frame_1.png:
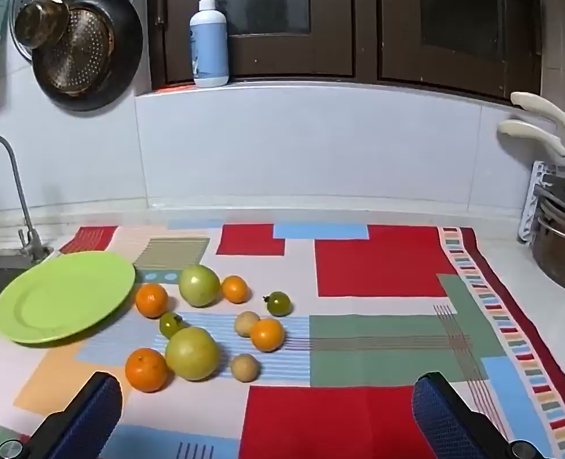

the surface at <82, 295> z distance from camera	0.43 m
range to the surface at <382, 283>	0.47 m
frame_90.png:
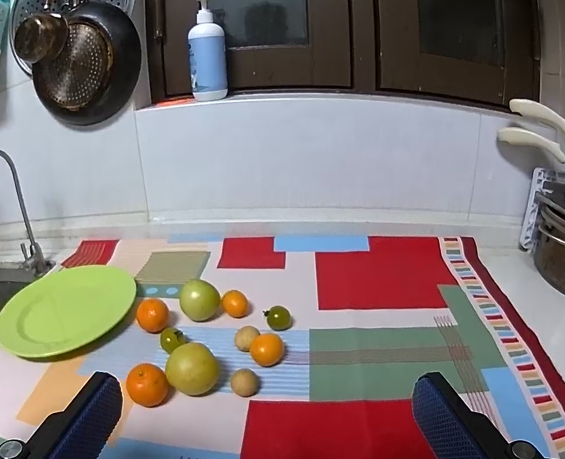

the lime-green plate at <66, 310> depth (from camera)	0.43 m
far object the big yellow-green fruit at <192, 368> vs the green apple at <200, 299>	The green apple
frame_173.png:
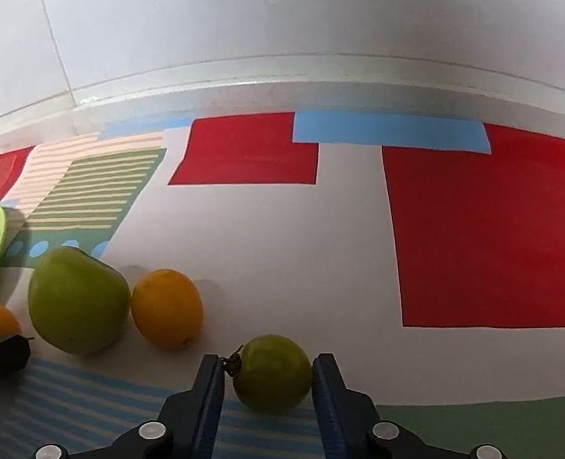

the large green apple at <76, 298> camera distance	0.12 m
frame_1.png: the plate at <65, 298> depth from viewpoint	0.42 m
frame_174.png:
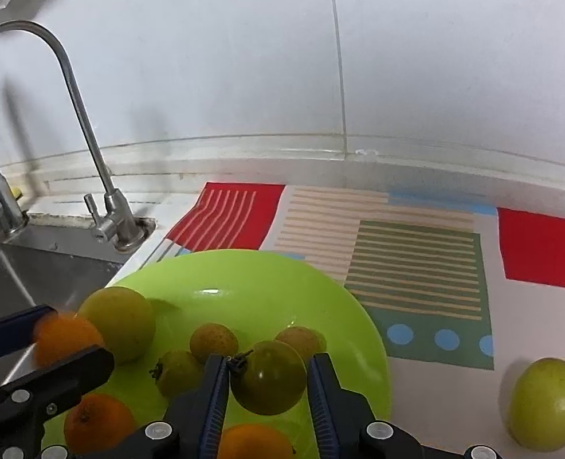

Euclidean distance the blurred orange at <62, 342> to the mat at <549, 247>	0.36 m
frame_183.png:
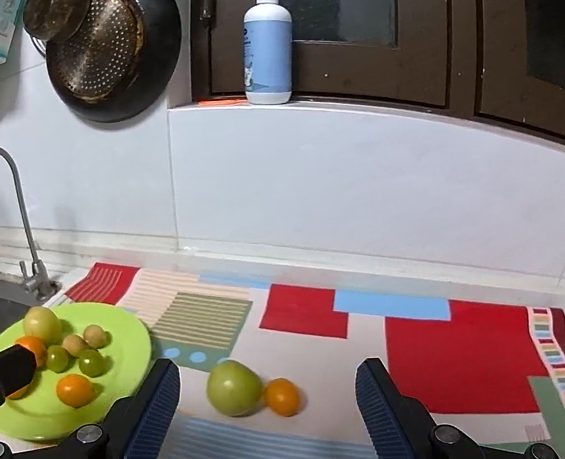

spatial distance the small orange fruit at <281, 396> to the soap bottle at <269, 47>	0.39 m
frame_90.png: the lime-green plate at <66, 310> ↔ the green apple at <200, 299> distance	0.21 m
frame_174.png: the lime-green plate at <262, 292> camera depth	0.24 m
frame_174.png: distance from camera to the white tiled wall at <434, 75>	0.27 m
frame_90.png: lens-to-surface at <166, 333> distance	0.36 m
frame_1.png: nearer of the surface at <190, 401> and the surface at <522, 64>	The surface at <190, 401>
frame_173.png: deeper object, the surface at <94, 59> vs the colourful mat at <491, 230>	The surface at <94, 59>
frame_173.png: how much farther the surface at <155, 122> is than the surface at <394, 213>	0.10 m
